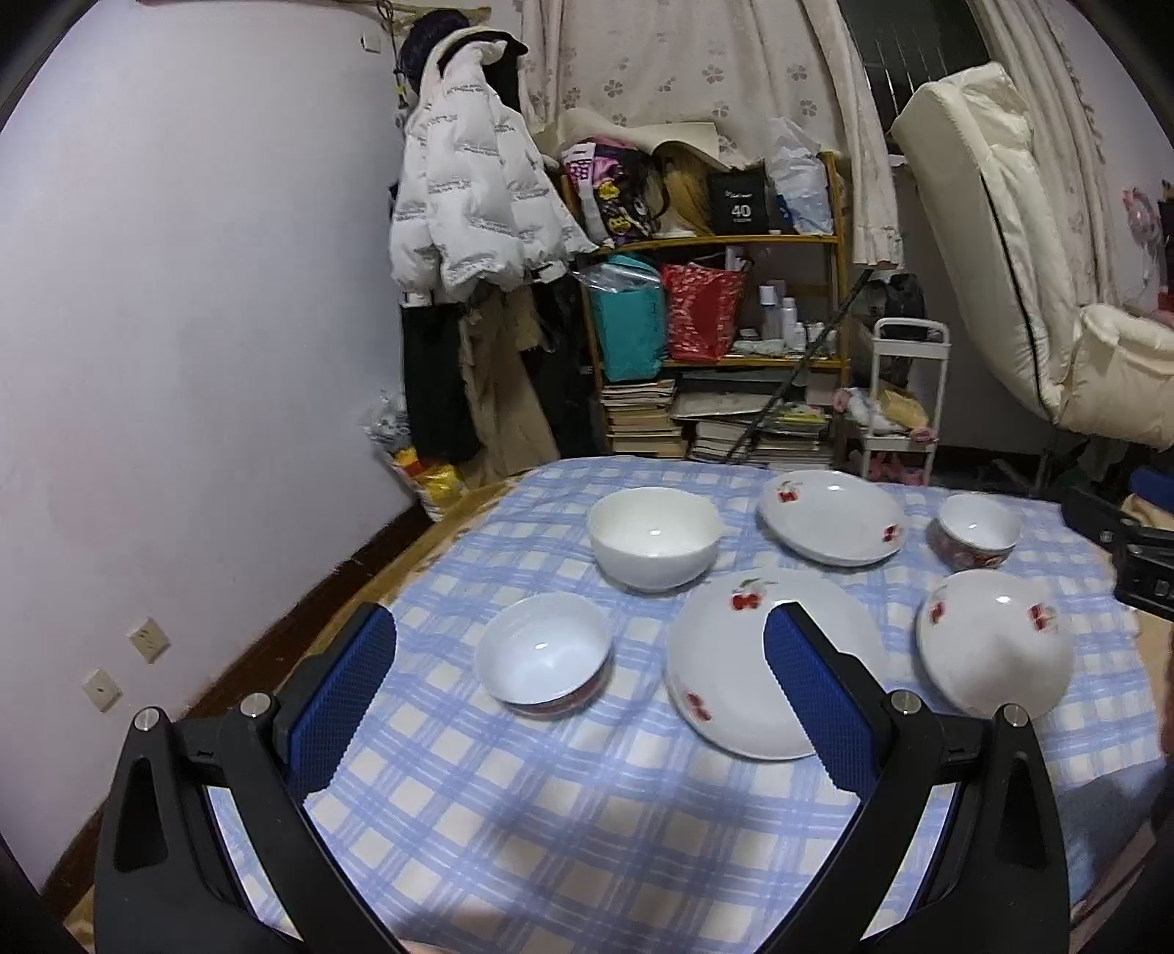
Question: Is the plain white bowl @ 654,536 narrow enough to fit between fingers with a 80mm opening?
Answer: No

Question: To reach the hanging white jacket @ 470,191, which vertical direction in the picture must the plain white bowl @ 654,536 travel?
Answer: Up

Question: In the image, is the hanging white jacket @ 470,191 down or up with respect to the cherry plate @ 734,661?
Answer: Up

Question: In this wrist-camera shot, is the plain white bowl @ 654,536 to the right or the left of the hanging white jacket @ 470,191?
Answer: Right

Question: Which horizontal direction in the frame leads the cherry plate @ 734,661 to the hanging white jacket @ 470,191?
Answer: Left

